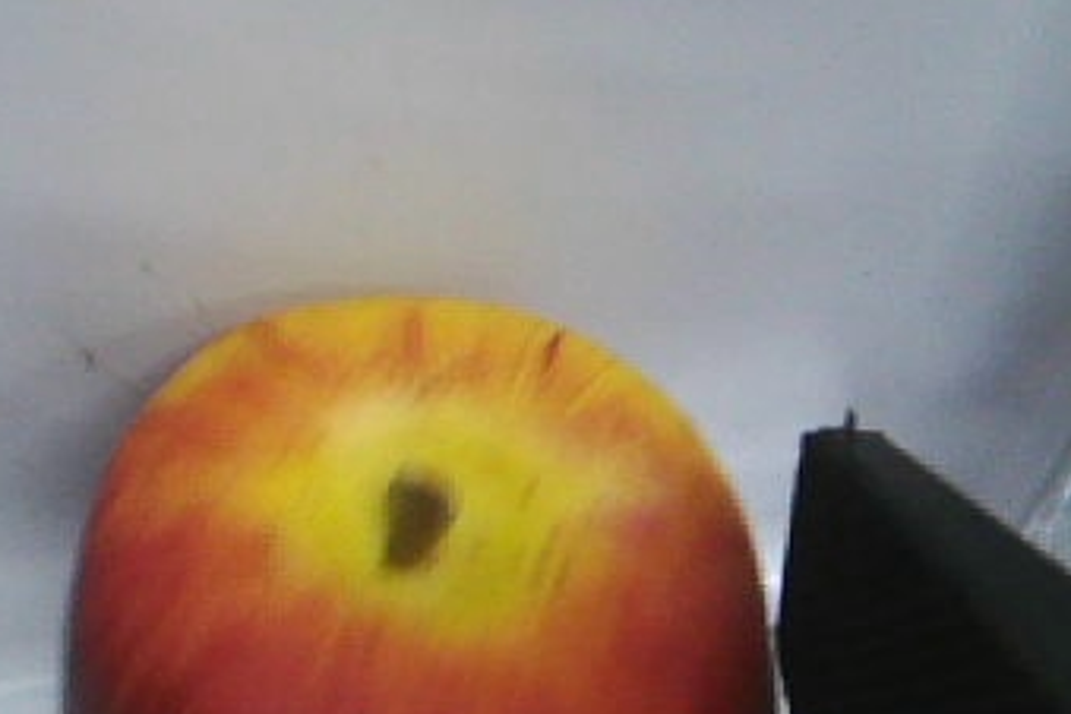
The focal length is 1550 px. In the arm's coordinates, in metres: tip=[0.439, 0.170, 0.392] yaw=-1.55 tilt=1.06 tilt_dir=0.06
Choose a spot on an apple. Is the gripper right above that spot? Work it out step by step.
Apple: at (418, 668)
Going straight down, the gripper lands at: (339, 599)
Error right in the picture ≈ 0.006 m
Error up in the picture ≈ -0.006 m
Picture right, in the arm's axes = (cos(yaw), sin(yaw)) = (cos(-1.55), sin(-1.55)) = (0.021, -1.000)
Picture up, in the arm's axes = (-sin(yaw), cos(yaw)) = (1.000, 0.021)
Move = error right * picture right + error up * picture up = 0.006 * (0.021, -1.000) + (-0.006) * (1.000, 0.021) = (-0.006, -0.006) m
New position = tip + move = (0.439, 0.170) + (-0.006, -0.006) = (0.433, 0.164) m
Length of the move = sqrt((-0.006)^2 + (-0.006)^2) = 0.008 m
Lined up (within 0.02 m)? 0.008 < 0.02, so yes
